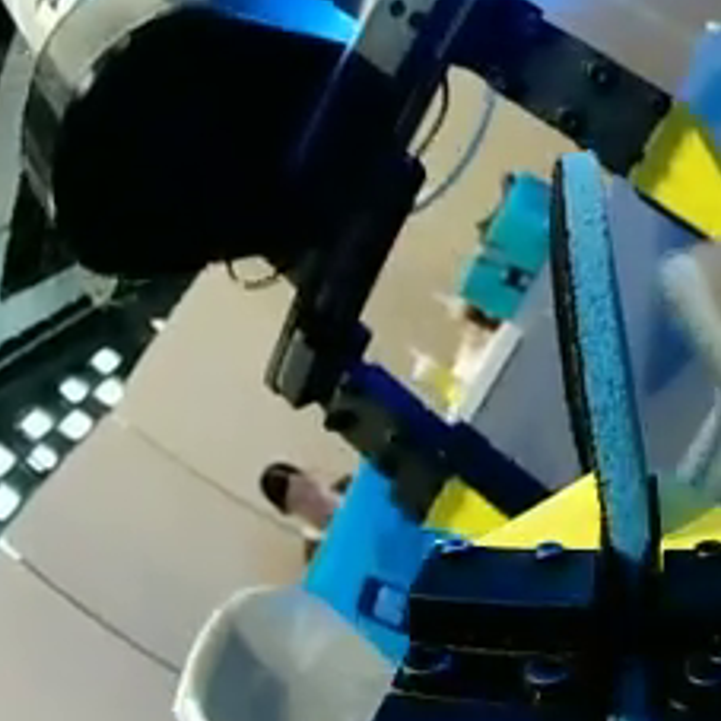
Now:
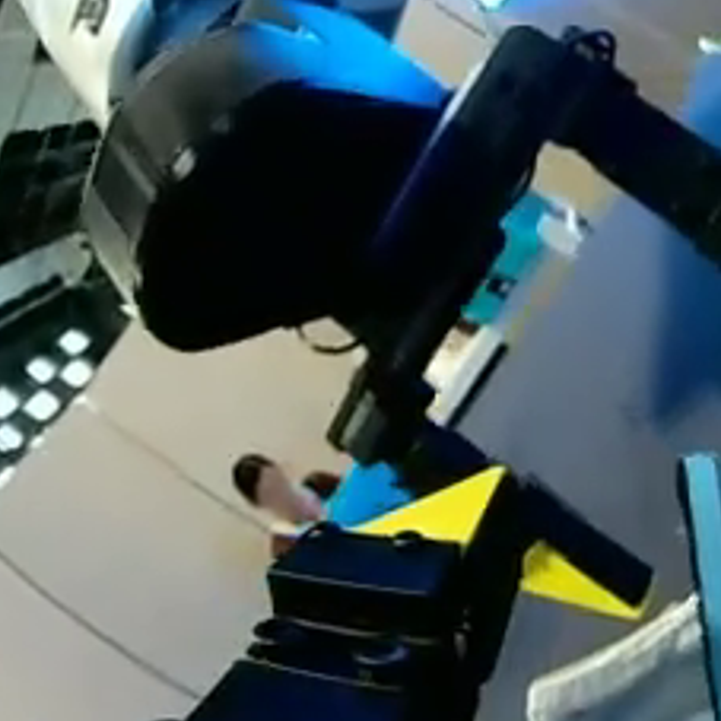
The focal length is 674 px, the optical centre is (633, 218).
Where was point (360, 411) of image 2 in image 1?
[291, 350]
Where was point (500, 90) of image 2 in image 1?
[394, 14]
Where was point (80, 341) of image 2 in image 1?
[112, 360]
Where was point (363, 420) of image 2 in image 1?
[293, 360]
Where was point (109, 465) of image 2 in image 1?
[140, 478]
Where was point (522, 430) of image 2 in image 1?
[530, 414]
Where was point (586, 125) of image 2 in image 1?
[473, 41]
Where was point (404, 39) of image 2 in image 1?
hidden
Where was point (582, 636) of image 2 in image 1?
hidden
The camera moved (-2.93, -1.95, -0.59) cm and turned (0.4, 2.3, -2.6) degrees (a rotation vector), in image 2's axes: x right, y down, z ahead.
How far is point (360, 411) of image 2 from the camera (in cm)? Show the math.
In image 1: (291, 350)
Lens distortion: too large to triangulate
Estimated depth ≈ 17.5 cm
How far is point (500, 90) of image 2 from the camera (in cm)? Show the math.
In image 1: (394, 14)
Lens distortion: too large to triangulate
Estimated depth ≈ 15.1 cm
